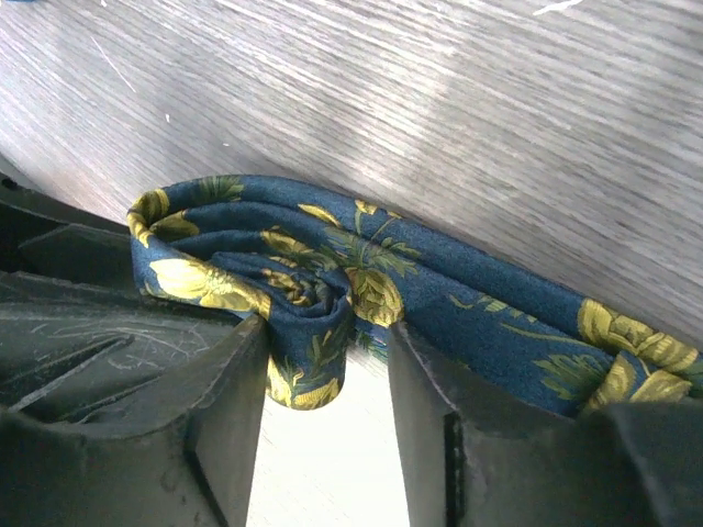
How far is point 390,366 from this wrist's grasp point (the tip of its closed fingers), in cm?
2.3

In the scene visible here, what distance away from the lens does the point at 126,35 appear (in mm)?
192

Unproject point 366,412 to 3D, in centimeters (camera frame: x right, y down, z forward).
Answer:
(0.5, 5.6, 17.9)

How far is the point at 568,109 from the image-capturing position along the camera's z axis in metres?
0.106

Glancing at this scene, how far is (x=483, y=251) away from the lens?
128 mm

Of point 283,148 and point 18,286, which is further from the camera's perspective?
point 283,148

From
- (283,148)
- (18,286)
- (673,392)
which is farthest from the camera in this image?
(283,148)

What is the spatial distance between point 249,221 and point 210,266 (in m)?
0.024

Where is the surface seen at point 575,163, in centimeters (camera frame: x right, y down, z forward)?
(5.1, -2.3, 10.9)

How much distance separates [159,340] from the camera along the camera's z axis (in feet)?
0.472

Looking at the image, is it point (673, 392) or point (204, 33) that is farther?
point (204, 33)

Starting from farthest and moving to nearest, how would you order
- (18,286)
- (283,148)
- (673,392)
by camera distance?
(283,148)
(18,286)
(673,392)

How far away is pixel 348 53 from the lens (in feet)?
0.441

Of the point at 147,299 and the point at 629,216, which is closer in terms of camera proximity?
the point at 629,216

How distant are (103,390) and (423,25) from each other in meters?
0.141

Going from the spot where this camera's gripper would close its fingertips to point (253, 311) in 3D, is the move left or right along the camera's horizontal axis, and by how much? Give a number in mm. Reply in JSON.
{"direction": "left", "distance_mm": 21}

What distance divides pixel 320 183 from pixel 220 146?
50 millimetres

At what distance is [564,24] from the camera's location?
102 mm

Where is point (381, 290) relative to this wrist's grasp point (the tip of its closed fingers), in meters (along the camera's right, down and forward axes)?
(0.016, -0.012, -0.009)

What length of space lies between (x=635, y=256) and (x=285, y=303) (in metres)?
0.088

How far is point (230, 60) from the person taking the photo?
6.41 inches

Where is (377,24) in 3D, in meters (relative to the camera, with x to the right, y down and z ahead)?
(0.007, -0.063, 0.127)

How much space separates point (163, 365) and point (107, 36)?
5.82 inches

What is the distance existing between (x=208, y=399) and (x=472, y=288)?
7.6 centimetres

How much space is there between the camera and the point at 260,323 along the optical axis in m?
0.135

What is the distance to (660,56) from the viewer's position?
0.309ft

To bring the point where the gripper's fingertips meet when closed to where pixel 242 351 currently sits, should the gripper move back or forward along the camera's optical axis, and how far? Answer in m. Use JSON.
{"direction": "back", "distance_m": 0.038}
